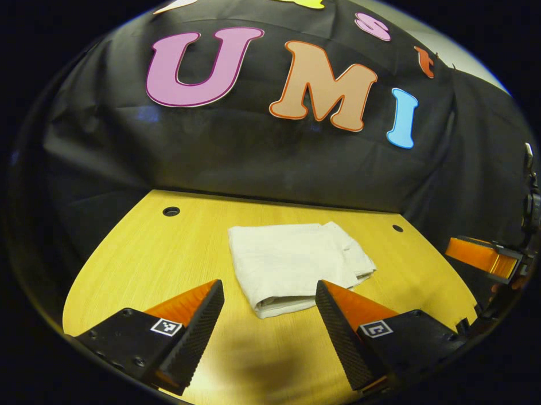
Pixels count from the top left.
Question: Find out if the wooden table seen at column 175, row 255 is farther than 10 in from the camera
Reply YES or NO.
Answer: YES.

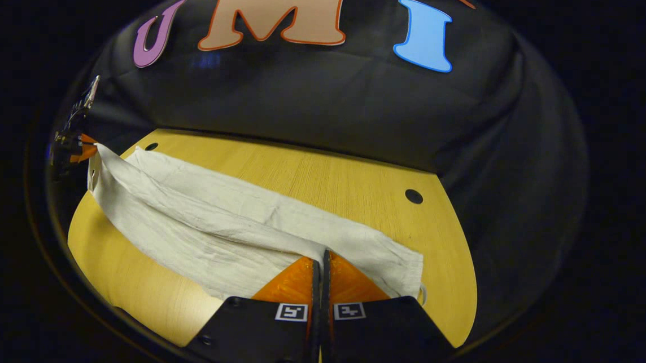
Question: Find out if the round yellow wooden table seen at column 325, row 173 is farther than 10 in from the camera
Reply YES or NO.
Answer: YES.

